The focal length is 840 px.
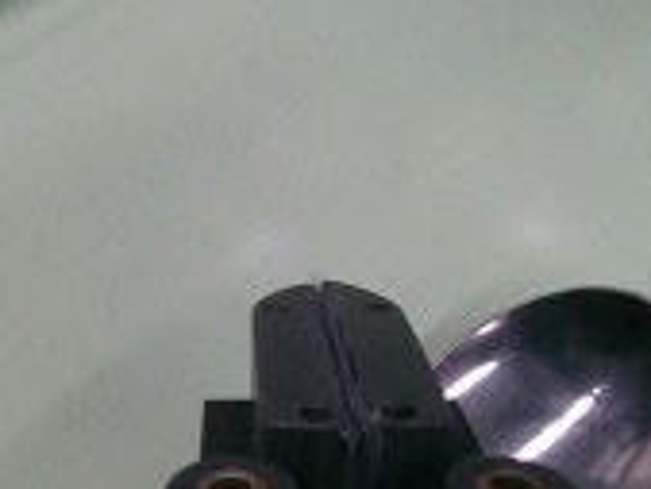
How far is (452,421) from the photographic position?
78mm

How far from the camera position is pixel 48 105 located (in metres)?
0.168

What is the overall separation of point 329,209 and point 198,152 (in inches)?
1.12

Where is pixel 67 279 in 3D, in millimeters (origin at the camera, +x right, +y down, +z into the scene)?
(-46, 6, 144)

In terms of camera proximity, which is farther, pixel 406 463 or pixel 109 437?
pixel 109 437

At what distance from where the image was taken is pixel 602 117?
0.179 metres

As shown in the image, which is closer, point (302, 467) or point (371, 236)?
point (302, 467)

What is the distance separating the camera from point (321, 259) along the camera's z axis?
15.2cm

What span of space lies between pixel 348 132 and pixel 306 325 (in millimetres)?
82

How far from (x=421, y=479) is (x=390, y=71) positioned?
0.394 feet

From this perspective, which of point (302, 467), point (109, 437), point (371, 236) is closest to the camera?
point (302, 467)

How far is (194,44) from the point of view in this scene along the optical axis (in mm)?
182

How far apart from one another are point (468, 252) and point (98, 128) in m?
0.076

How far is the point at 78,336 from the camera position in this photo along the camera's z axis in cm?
13.8

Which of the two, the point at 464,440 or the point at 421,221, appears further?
the point at 421,221

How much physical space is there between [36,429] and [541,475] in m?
0.085

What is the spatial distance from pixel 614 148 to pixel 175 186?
0.087 m

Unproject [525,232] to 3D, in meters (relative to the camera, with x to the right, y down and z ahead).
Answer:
(0.036, -0.002, 0.160)

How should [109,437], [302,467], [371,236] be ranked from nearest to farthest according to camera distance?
[302,467]
[109,437]
[371,236]

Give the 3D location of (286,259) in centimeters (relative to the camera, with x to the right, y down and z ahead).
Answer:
(-0.7, 0.3, 15.1)

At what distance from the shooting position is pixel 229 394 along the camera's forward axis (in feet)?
0.442

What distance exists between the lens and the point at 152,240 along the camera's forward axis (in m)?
0.151

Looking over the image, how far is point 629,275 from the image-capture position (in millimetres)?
156
